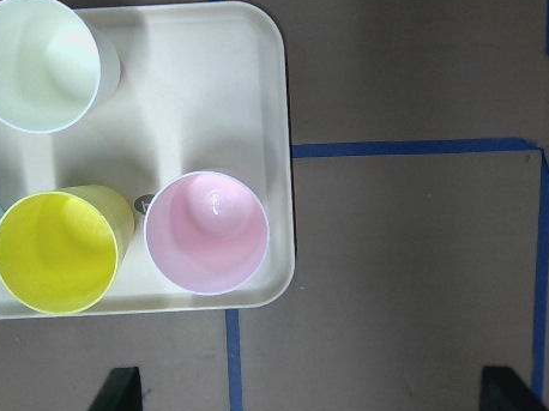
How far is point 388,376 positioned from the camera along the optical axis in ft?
1.48

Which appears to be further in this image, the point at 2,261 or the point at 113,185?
the point at 113,185

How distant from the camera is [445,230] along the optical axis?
16.67 inches

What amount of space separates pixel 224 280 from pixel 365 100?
16.4cm

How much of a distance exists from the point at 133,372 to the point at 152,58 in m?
0.29

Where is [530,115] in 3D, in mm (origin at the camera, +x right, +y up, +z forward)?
(187, 66, 404)

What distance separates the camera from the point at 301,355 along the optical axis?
1.461 feet

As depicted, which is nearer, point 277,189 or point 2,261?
point 2,261

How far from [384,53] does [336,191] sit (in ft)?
0.35

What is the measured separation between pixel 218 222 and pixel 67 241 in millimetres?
109

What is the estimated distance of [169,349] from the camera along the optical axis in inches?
17.46

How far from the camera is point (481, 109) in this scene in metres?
0.40

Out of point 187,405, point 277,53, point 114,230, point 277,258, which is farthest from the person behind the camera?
point 187,405

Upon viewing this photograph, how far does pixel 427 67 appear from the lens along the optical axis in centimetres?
39.6

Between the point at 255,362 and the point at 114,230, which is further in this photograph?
the point at 255,362

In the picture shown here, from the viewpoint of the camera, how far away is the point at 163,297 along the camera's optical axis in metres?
0.43

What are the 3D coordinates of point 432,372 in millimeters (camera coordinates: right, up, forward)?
(125, -132, 449)

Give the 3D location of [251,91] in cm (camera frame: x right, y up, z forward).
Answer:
(-1.7, 8.2, 39.7)

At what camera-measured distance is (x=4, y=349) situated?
1.449 ft

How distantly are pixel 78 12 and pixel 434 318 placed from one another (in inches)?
13.62

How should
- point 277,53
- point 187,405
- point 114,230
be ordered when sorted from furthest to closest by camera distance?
point 187,405
point 277,53
point 114,230

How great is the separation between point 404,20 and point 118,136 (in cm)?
22.2

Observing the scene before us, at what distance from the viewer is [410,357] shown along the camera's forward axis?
44.6cm
